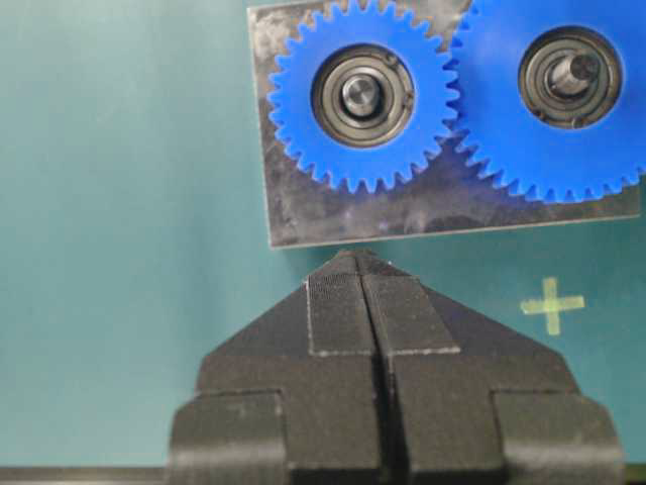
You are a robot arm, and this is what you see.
| proximity winner the spot at (461, 25) vs the spot at (96, 365) | The spot at (461, 25) |
| Euclidean the spot at (596, 104)–the spot at (461, 25) | 5.2 centimetres |
| the spot at (547, 140) camera distance | 21.8 centimetres |
| depth margin the spot at (145, 386) over the silvery shaft at pixel (360, 93) | 9.4 centimetres |
| the spot at (599, 186) z-depth | 21.6 centimetres |
